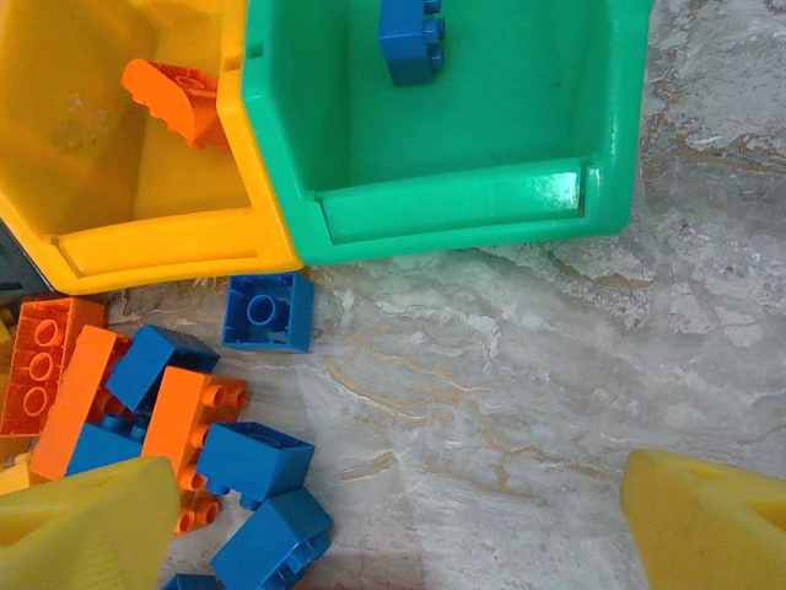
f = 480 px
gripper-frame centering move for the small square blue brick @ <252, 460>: left 5.3 centimeters, down 5.7 centimeters
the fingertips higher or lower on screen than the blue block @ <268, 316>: lower
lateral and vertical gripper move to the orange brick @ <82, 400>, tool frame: left 13.2 centimeters, down 5.3 centimeters
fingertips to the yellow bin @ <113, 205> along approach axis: 16.7 centimeters
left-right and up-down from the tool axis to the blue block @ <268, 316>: left 5.6 centimeters, down 2.6 centimeters
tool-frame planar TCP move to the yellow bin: left 14.2 centimeters, up 1.1 centimeters
